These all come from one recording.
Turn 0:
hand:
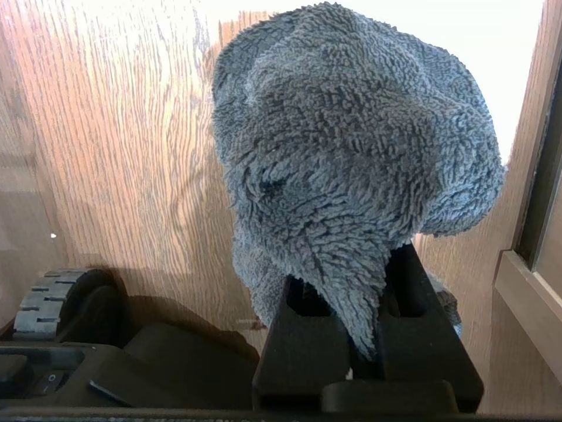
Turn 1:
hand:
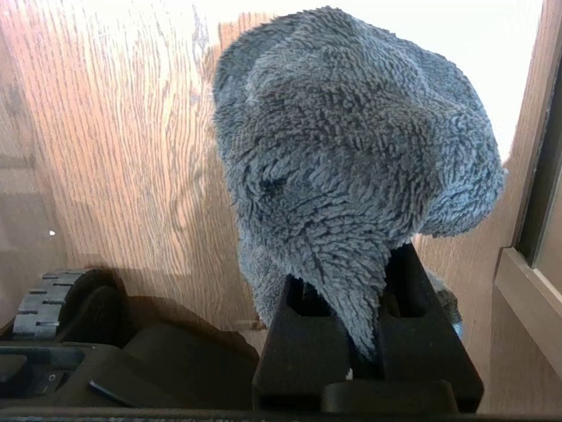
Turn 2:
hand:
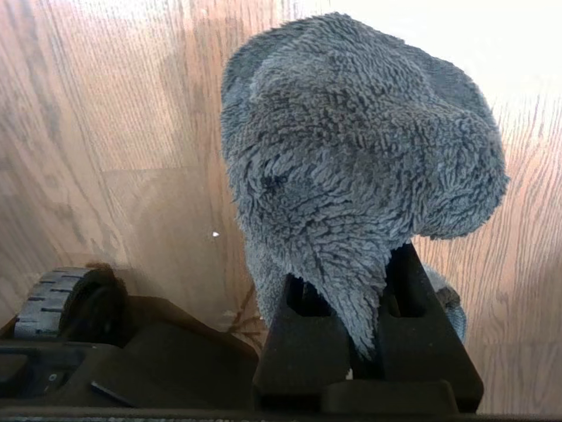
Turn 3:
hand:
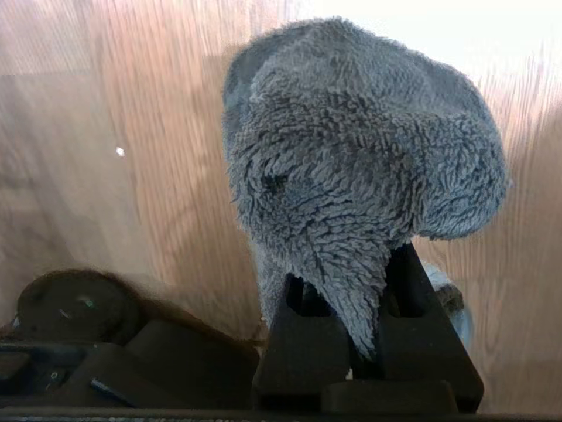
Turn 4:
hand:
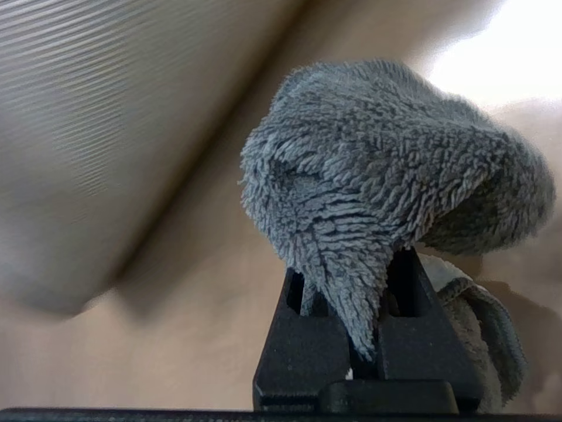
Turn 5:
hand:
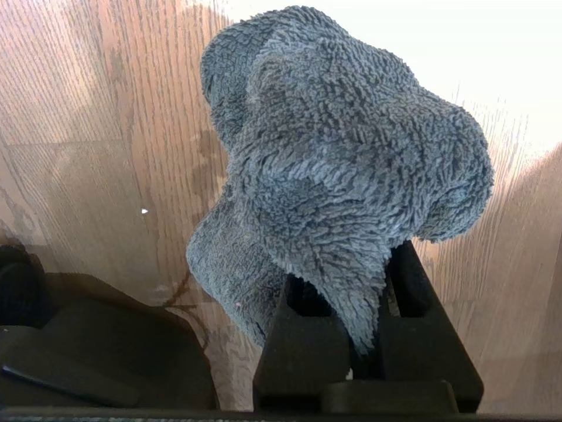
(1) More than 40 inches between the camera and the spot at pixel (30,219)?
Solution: no
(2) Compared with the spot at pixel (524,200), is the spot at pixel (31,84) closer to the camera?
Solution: yes
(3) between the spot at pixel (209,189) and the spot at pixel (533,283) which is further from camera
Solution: the spot at pixel (533,283)
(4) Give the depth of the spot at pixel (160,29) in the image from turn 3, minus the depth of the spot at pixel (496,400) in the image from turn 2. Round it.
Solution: -7 inches
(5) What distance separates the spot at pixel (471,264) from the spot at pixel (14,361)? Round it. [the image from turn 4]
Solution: ~36 inches
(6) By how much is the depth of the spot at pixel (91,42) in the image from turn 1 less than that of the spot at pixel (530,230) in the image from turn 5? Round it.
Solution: 5 inches
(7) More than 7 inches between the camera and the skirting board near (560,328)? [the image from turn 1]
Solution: yes
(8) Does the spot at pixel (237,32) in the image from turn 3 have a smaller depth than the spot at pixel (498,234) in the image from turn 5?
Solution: yes
